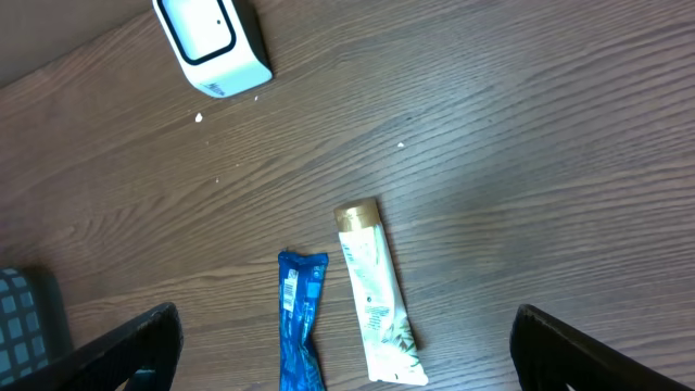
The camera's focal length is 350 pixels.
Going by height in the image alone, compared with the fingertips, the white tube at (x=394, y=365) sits lower.
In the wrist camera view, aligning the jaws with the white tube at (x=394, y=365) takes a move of 5.4 centimetres right and 25.9 centimetres down.
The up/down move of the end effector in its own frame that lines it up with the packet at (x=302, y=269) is 19.4 centimetres down.
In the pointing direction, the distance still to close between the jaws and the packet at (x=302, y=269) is 28.3 centimetres.
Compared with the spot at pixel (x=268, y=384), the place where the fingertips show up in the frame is higher.
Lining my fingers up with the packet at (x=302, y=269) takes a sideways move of 5.3 centimetres left.
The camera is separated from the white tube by 38.3 centimetres.
